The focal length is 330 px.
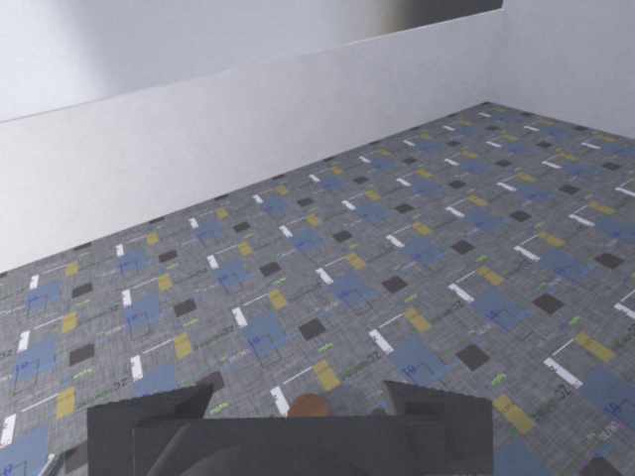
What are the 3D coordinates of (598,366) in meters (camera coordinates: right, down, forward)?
(0.400, 0.183, 0.473)

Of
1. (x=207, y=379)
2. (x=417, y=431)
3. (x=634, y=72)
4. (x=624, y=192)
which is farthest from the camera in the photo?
(x=634, y=72)

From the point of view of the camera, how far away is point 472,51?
3.776ft

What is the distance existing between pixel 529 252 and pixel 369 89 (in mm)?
660

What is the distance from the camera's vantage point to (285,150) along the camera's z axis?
98.6 centimetres

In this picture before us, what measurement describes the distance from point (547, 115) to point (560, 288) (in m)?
0.845

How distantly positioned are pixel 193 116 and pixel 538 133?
1.036m

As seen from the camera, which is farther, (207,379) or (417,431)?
(207,379)

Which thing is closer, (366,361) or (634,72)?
(366,361)

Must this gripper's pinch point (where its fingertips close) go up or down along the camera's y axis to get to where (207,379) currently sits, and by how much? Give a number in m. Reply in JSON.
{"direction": "down", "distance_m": 0.145}

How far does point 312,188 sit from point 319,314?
1.438 feet

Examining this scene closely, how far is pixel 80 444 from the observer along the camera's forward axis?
0.461m

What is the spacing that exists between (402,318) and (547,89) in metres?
1.049

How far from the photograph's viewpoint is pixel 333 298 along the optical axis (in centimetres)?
61.8

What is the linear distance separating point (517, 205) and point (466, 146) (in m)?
0.335

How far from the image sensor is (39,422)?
49.1 centimetres

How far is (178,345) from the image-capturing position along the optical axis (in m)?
0.572

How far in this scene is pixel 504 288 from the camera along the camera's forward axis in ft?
1.961

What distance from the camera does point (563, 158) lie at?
92.6 cm

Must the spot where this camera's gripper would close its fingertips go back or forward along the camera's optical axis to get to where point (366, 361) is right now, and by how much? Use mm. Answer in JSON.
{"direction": "forward", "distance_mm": 346}

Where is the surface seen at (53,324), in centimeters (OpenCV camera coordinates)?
(-50.7, 16.7, 63.8)

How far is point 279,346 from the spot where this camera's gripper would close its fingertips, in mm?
400

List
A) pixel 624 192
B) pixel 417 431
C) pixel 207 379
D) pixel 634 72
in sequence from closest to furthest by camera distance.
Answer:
1. pixel 417 431
2. pixel 207 379
3. pixel 624 192
4. pixel 634 72

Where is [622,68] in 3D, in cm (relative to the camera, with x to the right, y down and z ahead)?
(85.5, -47.4, 93.1)

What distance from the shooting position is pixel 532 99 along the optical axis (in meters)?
1.171

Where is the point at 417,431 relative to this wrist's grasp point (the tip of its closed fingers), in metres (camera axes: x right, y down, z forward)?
(0.045, -0.007, -0.051)

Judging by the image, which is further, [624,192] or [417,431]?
[624,192]
